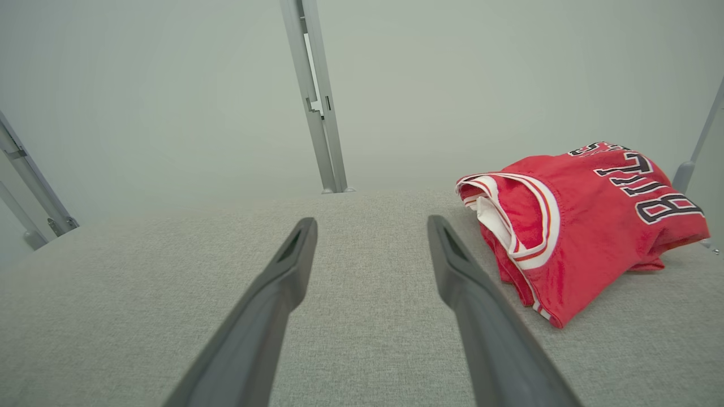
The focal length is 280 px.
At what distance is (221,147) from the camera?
2.637 ft

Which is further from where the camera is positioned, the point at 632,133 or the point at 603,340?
the point at 632,133

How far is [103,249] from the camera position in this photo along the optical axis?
1.435ft

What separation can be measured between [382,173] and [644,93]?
64.7cm

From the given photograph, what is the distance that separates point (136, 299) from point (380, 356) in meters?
0.297

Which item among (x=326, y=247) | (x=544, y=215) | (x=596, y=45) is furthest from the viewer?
(x=596, y=45)

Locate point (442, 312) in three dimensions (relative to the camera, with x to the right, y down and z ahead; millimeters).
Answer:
(71, 99, 255)

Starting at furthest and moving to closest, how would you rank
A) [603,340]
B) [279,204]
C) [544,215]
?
[279,204], [544,215], [603,340]

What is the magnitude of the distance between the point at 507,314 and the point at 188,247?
17.62 inches

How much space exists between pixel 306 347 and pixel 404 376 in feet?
0.284

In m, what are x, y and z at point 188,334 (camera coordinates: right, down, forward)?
(-0.174, 0.127, 0.270)

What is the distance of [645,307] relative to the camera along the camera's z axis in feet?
0.766

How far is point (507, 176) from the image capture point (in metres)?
0.313

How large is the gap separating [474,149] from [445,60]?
0.234m

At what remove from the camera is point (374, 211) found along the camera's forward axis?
0.426 meters

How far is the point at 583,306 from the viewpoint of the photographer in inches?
8.76

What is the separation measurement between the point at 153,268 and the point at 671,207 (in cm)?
59.0

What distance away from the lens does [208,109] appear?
0.750 meters

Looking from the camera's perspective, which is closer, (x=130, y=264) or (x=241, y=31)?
(x=130, y=264)

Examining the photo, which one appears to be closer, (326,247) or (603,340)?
(603,340)

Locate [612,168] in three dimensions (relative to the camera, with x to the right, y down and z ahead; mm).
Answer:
(264, -39, 292)

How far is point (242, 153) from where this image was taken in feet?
2.647

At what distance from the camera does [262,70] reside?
68.8cm
